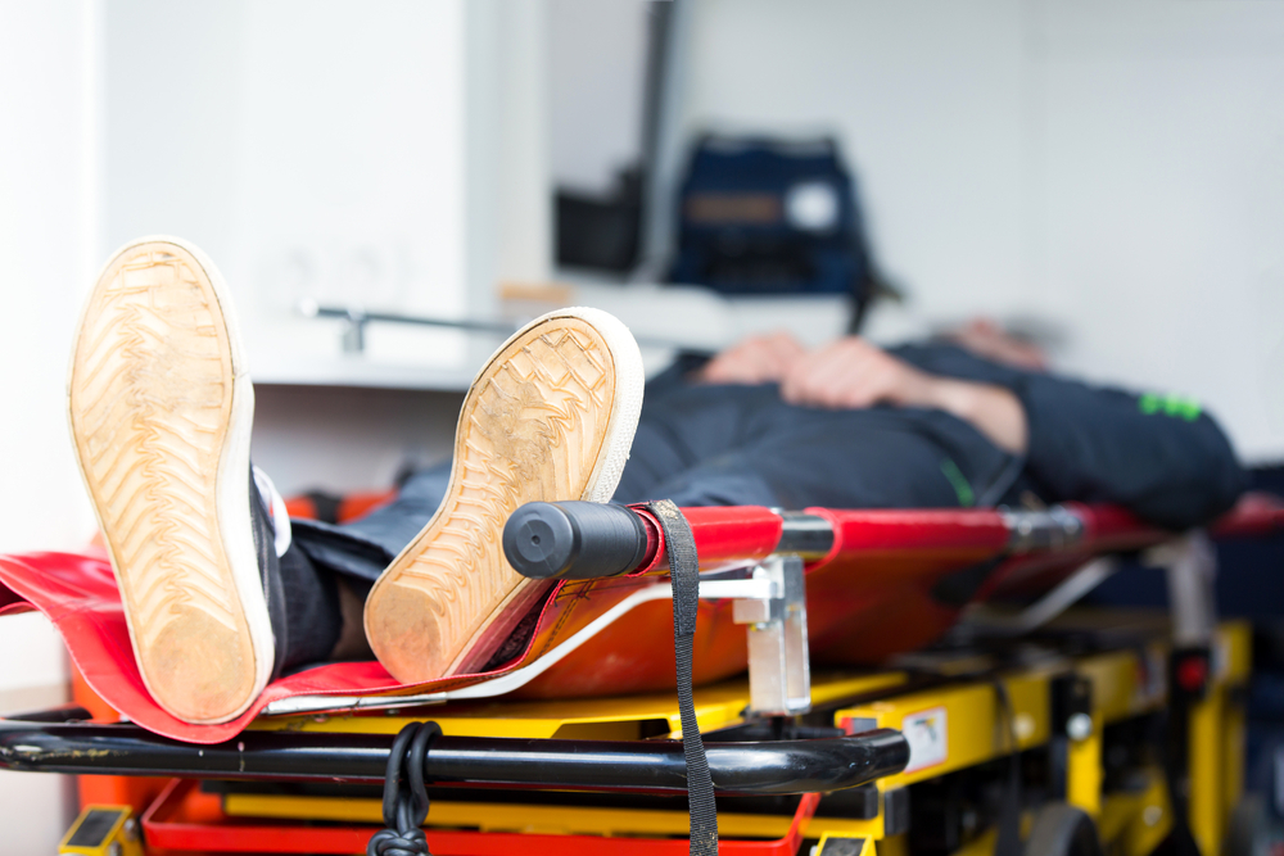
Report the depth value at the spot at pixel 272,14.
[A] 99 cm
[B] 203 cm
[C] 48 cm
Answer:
B
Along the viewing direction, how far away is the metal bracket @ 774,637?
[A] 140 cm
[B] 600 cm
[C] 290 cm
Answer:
A
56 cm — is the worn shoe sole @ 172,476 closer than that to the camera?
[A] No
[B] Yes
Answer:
A
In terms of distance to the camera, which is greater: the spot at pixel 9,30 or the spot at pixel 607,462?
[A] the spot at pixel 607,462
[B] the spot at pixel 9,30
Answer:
B
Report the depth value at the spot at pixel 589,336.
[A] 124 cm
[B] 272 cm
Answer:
A
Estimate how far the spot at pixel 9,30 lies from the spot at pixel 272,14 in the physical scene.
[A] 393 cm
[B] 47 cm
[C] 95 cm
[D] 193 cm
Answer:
B
